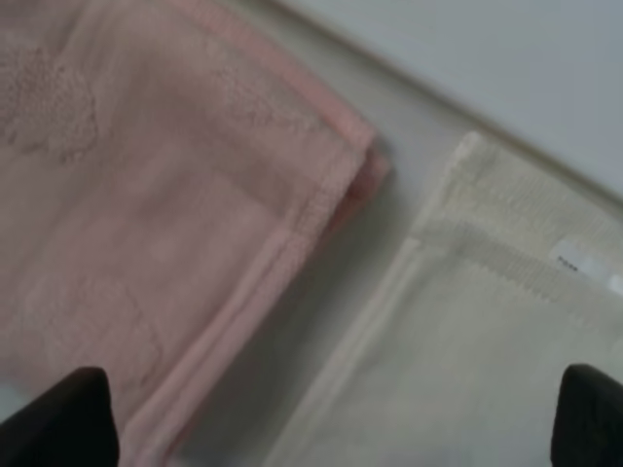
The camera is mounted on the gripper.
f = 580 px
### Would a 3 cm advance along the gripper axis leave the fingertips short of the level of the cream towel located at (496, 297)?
Yep

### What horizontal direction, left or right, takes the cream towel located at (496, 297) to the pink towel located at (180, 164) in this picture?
Left

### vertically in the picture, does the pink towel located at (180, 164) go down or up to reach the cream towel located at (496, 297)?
Down

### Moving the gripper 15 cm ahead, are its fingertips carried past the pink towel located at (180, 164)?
Yep

